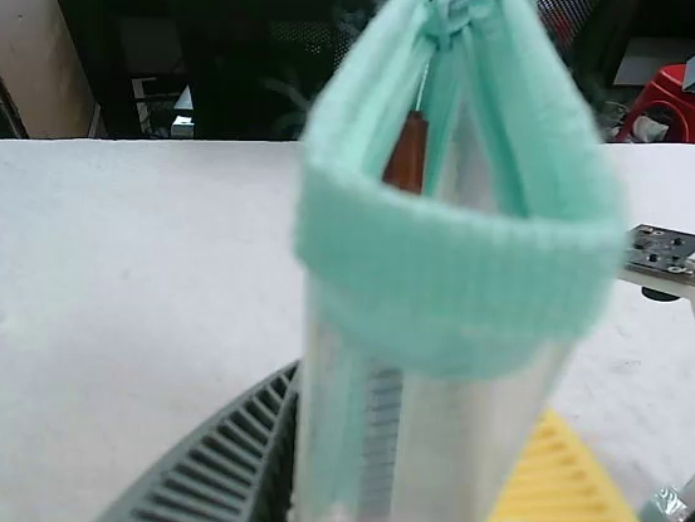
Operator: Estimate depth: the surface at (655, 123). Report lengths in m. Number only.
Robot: 1.63
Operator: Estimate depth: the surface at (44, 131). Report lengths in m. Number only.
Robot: 1.06
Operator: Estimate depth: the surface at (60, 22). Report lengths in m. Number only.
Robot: 1.23
